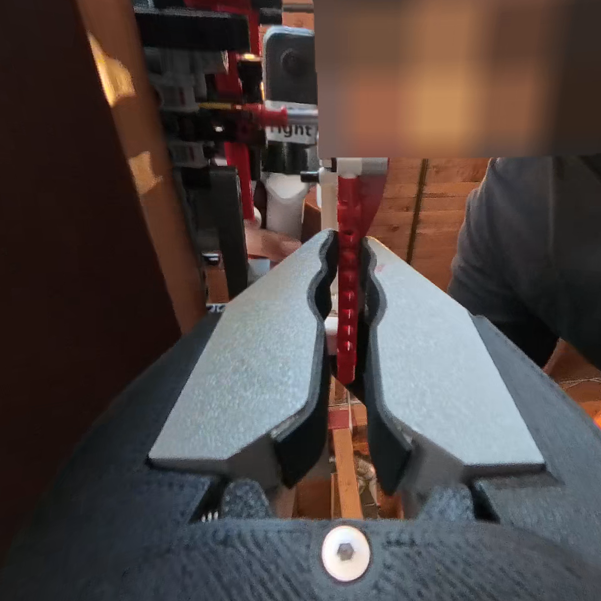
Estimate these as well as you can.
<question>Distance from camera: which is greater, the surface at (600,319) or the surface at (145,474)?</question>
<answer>The surface at (600,319)</answer>
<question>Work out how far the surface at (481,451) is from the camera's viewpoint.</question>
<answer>6.4 cm</answer>
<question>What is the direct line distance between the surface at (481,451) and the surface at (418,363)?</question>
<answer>2.1 cm</answer>
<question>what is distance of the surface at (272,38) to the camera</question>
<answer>26.2 cm</answer>
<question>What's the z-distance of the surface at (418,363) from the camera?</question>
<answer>8.0 cm</answer>
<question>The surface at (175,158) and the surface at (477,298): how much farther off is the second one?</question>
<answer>26.1 cm</answer>
